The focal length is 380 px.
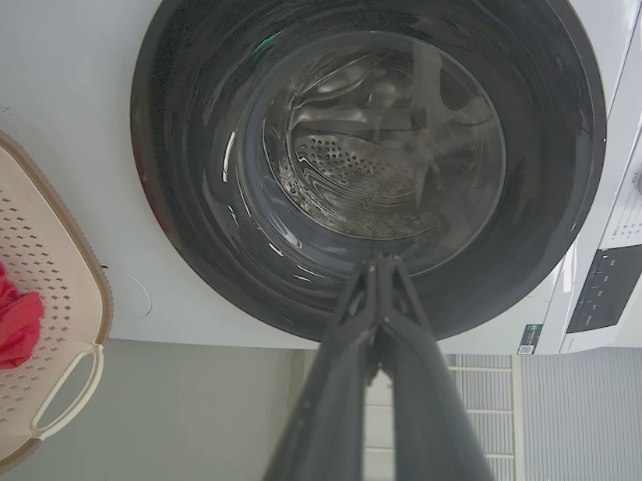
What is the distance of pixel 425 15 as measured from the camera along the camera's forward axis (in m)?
0.336

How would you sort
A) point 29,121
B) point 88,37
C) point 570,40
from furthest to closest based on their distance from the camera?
point 29,121 > point 88,37 > point 570,40

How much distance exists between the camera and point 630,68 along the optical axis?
325mm

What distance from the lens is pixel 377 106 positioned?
43.7 cm

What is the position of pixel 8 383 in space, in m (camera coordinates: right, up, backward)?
(-0.356, -0.164, -0.480)

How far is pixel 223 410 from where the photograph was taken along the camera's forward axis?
1174mm

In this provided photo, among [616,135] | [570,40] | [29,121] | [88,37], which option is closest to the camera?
[570,40]

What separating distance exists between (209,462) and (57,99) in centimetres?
98.9

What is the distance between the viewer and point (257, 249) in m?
0.510

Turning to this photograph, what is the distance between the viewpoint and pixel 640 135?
35.8 centimetres

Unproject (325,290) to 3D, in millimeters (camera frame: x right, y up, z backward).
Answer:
(6, -69, -526)

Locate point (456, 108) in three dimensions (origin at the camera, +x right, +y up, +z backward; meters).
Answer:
(0.148, 0.146, -0.404)

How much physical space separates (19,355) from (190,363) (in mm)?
554

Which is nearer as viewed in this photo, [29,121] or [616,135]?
[616,135]

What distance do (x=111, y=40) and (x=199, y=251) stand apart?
240 mm

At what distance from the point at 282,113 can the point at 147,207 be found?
0.701ft

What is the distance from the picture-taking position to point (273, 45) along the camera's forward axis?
0.383 m

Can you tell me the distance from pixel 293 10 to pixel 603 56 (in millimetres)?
296

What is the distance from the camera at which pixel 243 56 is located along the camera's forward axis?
38.6 cm

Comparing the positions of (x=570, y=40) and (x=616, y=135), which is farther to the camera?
(x=616, y=135)

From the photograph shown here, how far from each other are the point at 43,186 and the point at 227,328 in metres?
0.310

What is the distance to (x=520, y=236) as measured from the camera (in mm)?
417

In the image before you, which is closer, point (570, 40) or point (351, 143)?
point (570, 40)
